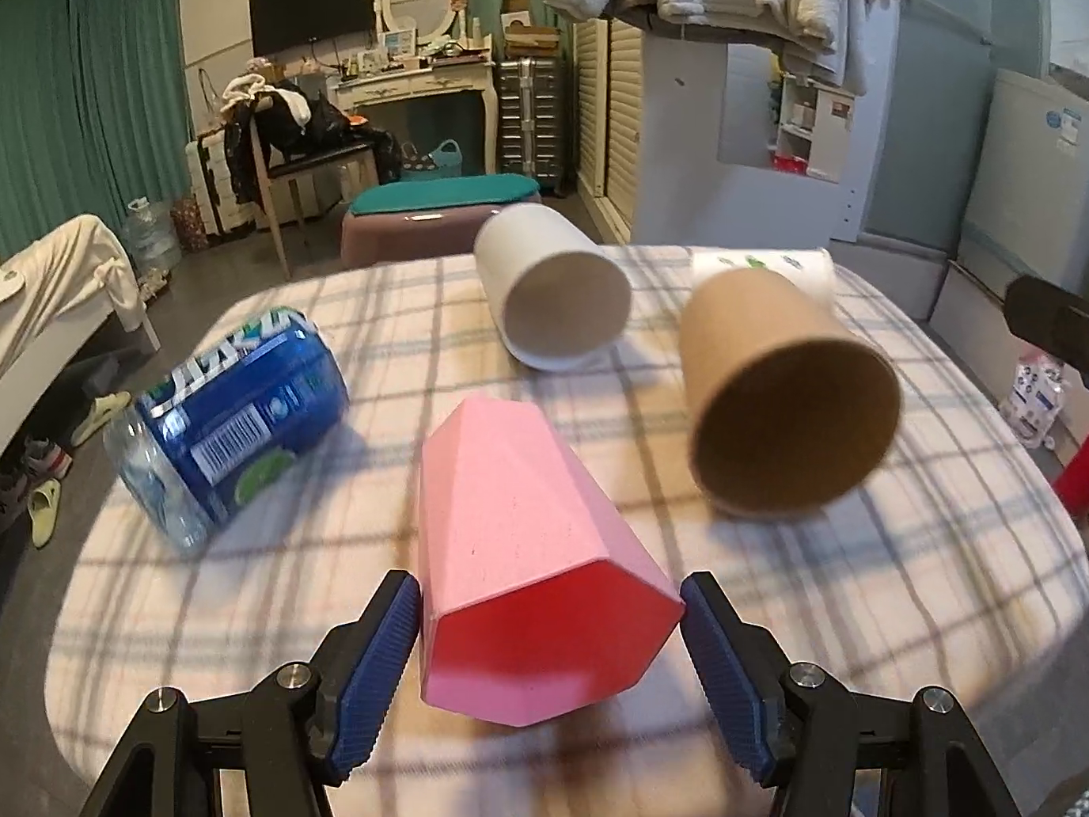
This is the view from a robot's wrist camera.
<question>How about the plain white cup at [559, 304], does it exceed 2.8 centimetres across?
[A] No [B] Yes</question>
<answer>B</answer>
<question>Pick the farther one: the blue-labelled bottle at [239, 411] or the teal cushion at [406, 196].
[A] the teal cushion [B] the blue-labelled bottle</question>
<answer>A</answer>
